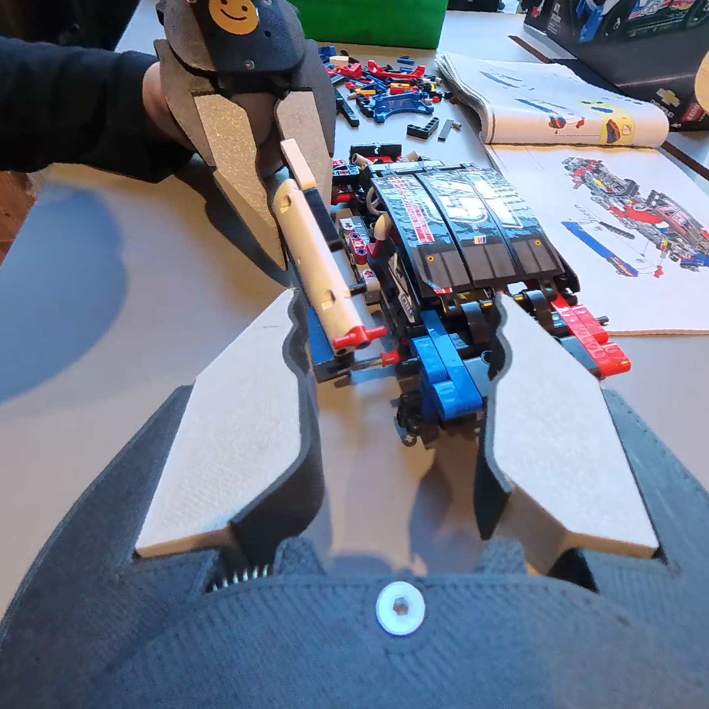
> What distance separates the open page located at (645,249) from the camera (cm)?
Approximately 27.9 cm
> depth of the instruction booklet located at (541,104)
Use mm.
Approximately 384 mm
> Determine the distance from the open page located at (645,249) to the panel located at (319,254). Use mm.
Approximately 257 mm
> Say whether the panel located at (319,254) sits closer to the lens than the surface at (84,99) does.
Yes
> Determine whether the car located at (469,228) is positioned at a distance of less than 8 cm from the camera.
No
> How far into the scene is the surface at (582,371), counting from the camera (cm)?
Approximately 9.1 cm
